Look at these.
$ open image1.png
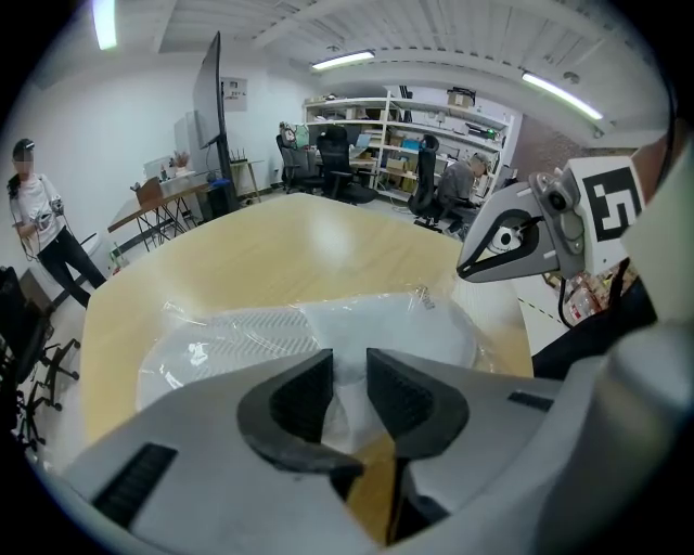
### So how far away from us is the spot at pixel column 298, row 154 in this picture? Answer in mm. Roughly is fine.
~1826 mm

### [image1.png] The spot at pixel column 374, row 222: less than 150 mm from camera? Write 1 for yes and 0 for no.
0

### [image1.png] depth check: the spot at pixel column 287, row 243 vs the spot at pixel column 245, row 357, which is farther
the spot at pixel column 287, row 243

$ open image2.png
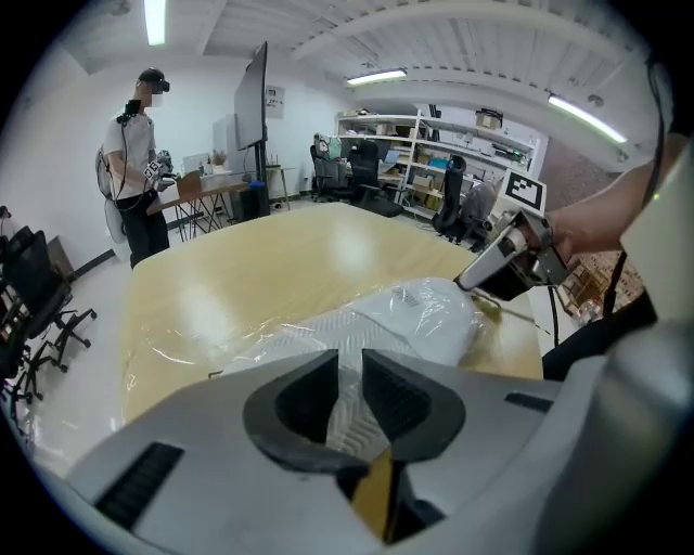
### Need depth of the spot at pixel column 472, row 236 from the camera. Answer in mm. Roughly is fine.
~1550 mm

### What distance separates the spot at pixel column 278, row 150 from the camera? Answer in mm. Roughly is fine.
~2475 mm

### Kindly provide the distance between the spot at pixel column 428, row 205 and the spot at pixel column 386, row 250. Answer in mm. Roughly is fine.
~3825 mm

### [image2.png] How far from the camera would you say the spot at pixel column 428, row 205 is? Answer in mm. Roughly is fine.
~3370 mm

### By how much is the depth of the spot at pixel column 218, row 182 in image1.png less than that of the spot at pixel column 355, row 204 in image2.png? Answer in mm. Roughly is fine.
644 mm

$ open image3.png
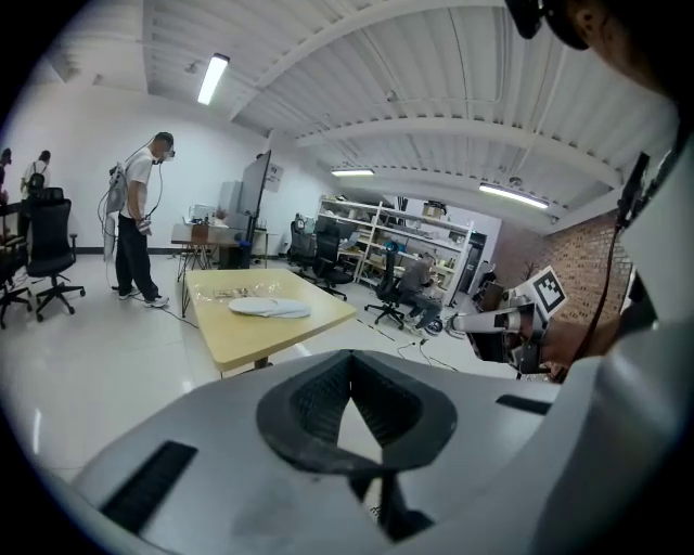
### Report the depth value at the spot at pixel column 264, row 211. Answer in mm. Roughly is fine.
~3330 mm

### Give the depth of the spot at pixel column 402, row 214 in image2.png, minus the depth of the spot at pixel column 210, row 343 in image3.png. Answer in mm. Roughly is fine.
2879 mm

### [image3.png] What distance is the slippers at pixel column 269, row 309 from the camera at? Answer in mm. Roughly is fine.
~517 mm

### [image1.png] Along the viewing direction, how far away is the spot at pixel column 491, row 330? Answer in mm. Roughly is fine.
~153 mm

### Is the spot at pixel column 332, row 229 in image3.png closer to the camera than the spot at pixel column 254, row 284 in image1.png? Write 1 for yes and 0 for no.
0

